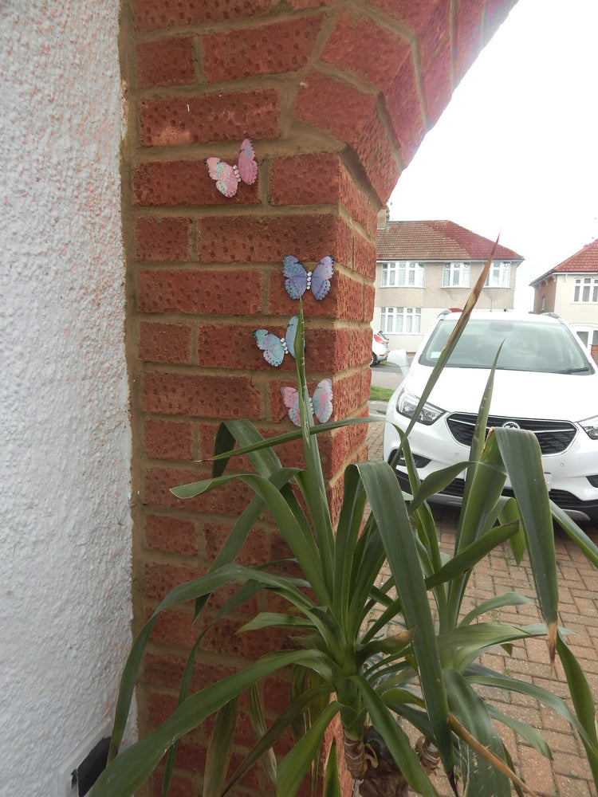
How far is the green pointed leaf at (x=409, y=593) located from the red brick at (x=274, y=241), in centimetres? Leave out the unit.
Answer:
55.5
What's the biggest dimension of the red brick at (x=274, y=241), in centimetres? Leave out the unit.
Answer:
23.3
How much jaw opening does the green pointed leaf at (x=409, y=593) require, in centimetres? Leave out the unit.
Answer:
3.8
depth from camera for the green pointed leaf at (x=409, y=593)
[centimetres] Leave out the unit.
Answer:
99.3
